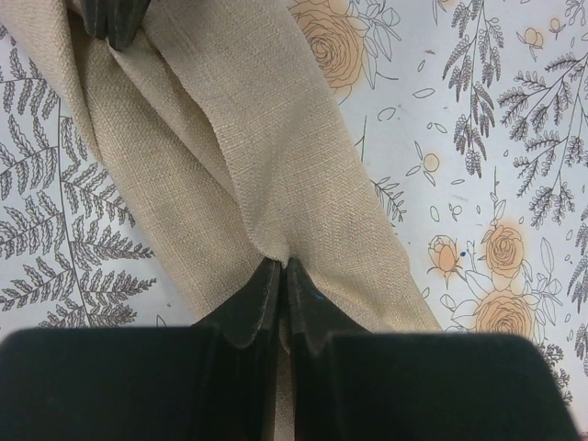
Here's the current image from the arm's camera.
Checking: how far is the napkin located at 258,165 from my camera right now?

134 mm or so.

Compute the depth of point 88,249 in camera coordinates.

Approximately 136 mm.

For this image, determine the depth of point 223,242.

Roughly 141 mm.

